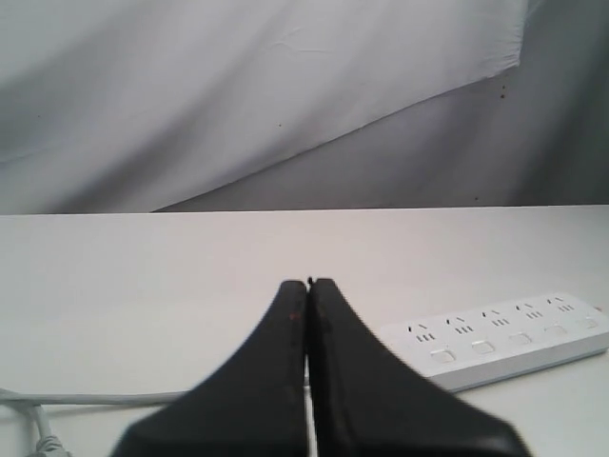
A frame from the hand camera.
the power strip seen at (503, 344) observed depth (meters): 0.42
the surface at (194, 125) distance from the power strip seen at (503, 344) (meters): 0.63
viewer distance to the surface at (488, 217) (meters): 0.77
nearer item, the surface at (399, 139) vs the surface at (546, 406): surface at (546, 406)
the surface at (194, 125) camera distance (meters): 0.85
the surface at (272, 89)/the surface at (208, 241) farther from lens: surface at (272, 89)
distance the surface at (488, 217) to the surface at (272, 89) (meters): 0.44
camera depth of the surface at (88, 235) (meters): 0.61
